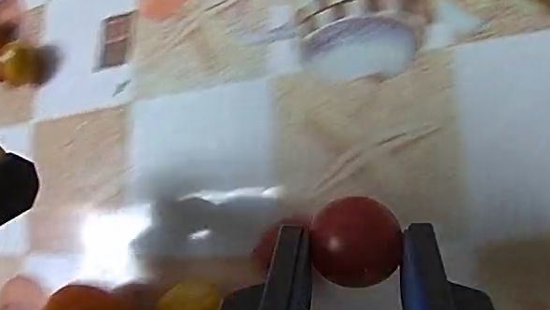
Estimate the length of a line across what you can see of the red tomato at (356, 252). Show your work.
Physical size ≈ 2.0 cm
Edge pixels: (334, 200), (371, 285)
Size in the image = √((371 - 334)² + (285 - 200)²) = 93 px
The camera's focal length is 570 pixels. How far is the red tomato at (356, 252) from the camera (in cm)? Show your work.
Distance from the camera = focal length × physical size / size in the image = 570 × 2.0 / 93 = 12.3 cm
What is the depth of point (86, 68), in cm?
24.2
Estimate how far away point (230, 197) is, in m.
0.200
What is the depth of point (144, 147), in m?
0.218
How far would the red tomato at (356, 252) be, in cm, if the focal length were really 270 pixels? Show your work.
Distance from the camera = focal length × physical size / size in the image = 270 × 2.0 / 93 = 5.8 cm
